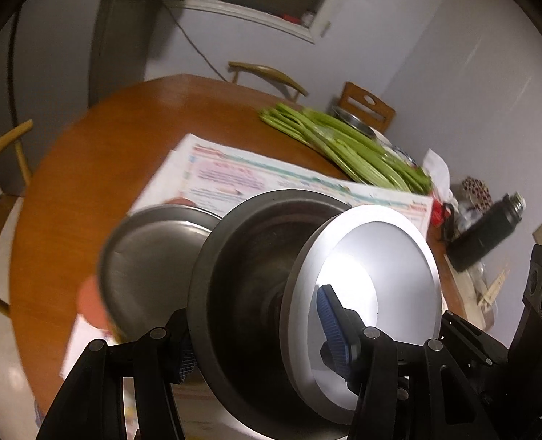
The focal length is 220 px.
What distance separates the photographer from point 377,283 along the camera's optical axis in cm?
13.9

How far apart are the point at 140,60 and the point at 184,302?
1.321m

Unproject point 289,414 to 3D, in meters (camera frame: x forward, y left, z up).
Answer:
(0.073, -0.009, -0.088)

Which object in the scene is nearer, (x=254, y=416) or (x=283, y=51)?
(x=254, y=416)

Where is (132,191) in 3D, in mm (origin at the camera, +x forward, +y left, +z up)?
(237, 170, 37)

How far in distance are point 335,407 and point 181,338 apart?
0.235ft

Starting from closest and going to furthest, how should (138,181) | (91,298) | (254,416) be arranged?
(254,416) → (91,298) → (138,181)

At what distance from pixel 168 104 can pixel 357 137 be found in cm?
46.7

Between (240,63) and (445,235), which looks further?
(240,63)

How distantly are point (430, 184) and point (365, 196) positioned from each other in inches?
7.99

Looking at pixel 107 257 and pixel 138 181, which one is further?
pixel 138 181

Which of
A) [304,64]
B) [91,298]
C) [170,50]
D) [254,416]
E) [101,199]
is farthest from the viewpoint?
[304,64]

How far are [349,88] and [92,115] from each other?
1247 millimetres

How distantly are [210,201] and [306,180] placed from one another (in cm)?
18.7

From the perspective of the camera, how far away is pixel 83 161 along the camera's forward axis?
0.751ft

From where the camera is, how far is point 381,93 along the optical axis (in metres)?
1.304

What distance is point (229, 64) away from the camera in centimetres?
106.4

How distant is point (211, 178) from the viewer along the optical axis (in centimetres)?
30.3

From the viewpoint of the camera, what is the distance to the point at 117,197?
0.730ft

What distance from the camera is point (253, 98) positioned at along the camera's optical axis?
1.909 ft

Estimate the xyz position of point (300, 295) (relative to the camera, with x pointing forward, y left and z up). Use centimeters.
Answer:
(8.0, -1.1, -2.8)

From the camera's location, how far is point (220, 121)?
42.1 cm

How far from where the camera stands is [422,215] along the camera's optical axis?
0.440m
